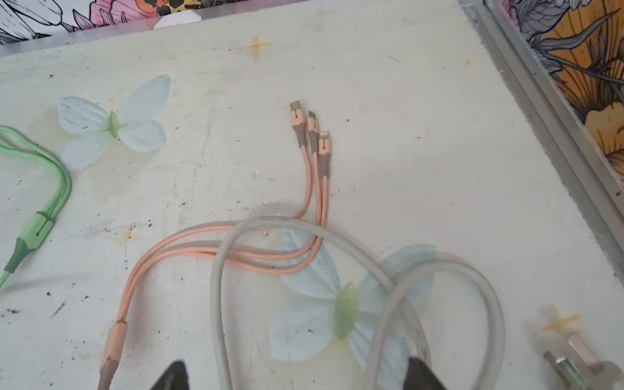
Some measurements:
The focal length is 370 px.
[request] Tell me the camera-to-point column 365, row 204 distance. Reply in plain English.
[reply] Its depth is about 0.264 meters.
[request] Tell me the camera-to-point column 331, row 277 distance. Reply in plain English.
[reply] Its depth is about 0.242 meters.
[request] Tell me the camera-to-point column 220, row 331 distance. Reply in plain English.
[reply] Its depth is about 0.215 meters.
